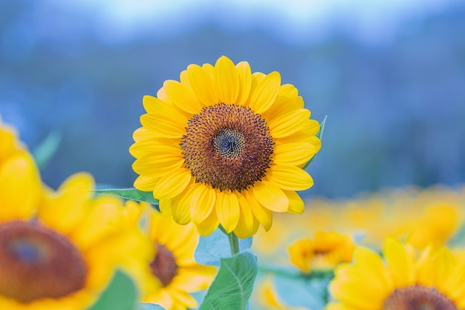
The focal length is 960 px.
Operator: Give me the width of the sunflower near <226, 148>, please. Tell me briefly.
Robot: 15.0 centimeters, roughly.
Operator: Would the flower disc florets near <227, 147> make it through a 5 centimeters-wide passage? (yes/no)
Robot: No
